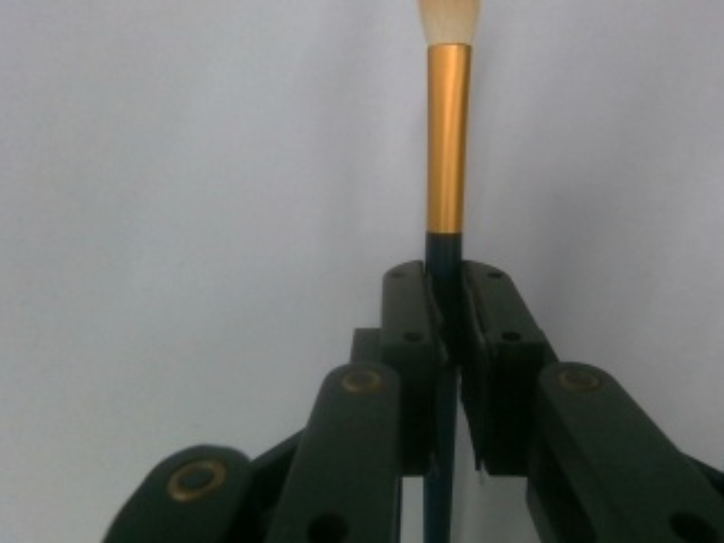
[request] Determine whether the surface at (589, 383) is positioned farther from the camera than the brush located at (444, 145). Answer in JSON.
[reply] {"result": false}
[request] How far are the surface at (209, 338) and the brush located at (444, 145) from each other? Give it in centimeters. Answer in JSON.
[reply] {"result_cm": 8}
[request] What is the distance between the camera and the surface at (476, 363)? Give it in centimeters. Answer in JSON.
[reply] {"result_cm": 8}
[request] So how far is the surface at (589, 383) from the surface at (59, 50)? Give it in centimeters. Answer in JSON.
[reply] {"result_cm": 15}
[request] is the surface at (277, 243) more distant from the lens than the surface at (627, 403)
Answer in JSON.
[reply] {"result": true}
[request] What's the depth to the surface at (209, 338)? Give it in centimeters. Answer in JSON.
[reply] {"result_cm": 14}
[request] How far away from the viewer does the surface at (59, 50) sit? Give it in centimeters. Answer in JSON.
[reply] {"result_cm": 13}
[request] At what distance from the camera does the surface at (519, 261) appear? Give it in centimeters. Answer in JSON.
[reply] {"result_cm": 13}
